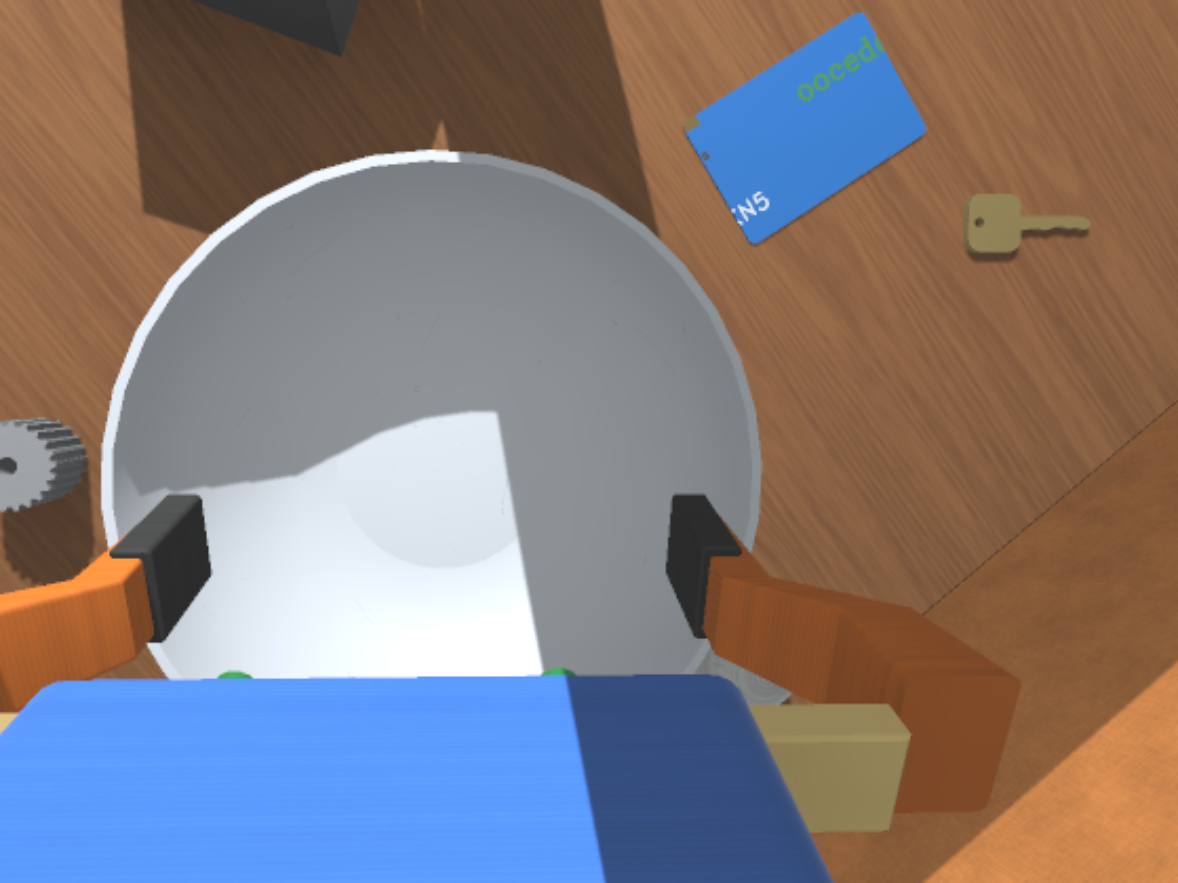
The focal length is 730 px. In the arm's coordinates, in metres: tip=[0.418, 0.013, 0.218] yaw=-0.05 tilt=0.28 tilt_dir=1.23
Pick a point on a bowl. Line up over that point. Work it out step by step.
Bowl: at (433, 428)
Spot straight below the gripper: (436, 463)
Error right in the picture ~ -0.001 m
Error up in the picture ~ 0.013 m
Picture right, in the arm's axes = (cos(yaw), sin(yaw)) = (cos(-0.05), sin(-0.05)) = (0.999, -0.050)
Picture up, in the arm's axes = (-sin(yaw), cos(yaw)) = (0.050, 0.999)
Move = error right * picture right + error up * picture up = -0.001 * (0.999, -0.050) + 0.013 * (0.050, 0.999) = (0.000, 0.013) m
Goal = tip + move = (0.418, 0.013) + (0.000, 0.013) = (0.418, 0.026) m
Distance to move = sqrt(0.000**2 + 0.013**2) = 0.013 m
Lined up before moving (within 0.02 m)? 0.013 < 0.02, so yes
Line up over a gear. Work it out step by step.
Gear: at (22, 462)
Spot straight below the gripper: (436, 463)
Error right in the picture ~ -0.133 m
Error up in the picture ~ 0.003 m
Picture right, in the arm's axes = (cos(yaw), sin(yaw)) = (cos(-0.05), sin(-0.05)) = (0.999, -0.050)
Picture up, in the arm's axes = (-sin(yaw), cos(yaw)) = (0.050, 0.999)
Move = error right * picture right + error up * picture up = -0.133 * (0.999, -0.050) + 0.003 * (0.050, 0.999) = (-0.133, 0.010) m
Goal = tip + move = (0.418, 0.013) + (-0.133, 0.010) = (0.285, 0.023) m
Distance to move = sqrt((-0.133)**2 + 0.010**2) = 0.133 m
Lined up before moving (within 0.02 m)? 0.133 >= 0.02, so no
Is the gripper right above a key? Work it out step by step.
Key: at (1006, 222)
Spot straight below the gripper: (436, 463)
Error right in the picture ~ 0.228 m
Error up in the picture ~ 0.094 m
Picture right, in the arm's axes = (cos(yaw), sin(yaw)) = (cos(-0.05), sin(-0.05)) = (0.999, -0.050)
Picture up, in the arm's axes = (-sin(yaw), cos(yaw)) = (0.050, 0.999)
Move = error right * picture right + error up * picture up = 0.228 * (0.999, -0.050) + 0.094 * (0.050, 0.999) = (0.232, 0.083) m
Goal = tip + move = (0.418, 0.013) + (0.232, 0.083) = (0.650, 0.096) m
Distance to move = sqrt(0.232**2 + 0.083**2) = 0.246 m
Lined up (within 0.02 m)? 0.246 >= 0.02, so no
